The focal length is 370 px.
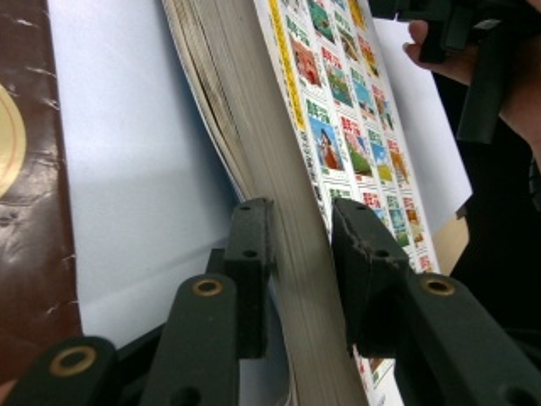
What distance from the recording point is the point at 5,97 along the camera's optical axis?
0.082 meters

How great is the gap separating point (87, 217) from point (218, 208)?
0.136 ft

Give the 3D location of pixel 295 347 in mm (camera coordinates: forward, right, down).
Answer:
(101, 7, 40)

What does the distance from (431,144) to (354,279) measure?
1.139 feet

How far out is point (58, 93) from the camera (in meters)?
0.092

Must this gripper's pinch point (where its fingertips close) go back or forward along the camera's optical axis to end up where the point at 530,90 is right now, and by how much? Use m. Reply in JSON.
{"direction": "forward", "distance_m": 0.145}

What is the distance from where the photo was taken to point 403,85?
0.355 meters

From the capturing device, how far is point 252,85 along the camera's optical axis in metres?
0.111

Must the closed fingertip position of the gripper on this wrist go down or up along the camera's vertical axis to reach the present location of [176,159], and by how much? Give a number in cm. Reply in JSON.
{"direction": "up", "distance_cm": 2.2}

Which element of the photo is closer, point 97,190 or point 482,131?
point 97,190

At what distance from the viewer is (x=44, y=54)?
0.300ft

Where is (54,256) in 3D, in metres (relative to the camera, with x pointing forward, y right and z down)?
(0.081, -0.048, 0.012)

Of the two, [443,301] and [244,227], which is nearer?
[443,301]

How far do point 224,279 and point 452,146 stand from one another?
0.469 m

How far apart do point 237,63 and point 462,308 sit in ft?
0.294

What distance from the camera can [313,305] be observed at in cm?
9.8

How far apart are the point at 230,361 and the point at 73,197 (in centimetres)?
6.5

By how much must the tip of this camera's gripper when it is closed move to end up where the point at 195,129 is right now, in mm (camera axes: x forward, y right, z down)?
(3, -33, -31)

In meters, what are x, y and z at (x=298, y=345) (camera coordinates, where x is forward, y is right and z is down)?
(0.100, 0.008, 0.039)

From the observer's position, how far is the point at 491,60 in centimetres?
25.8

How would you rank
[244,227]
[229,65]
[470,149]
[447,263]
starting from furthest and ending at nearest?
[470,149]
[447,263]
[229,65]
[244,227]

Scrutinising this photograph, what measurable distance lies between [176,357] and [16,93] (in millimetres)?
73

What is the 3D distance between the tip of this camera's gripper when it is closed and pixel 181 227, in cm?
3.7

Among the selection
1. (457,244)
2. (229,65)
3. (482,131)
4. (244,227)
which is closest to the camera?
(244,227)

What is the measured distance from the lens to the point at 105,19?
0.374 ft

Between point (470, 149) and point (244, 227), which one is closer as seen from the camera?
point (244, 227)

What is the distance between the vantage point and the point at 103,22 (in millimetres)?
113
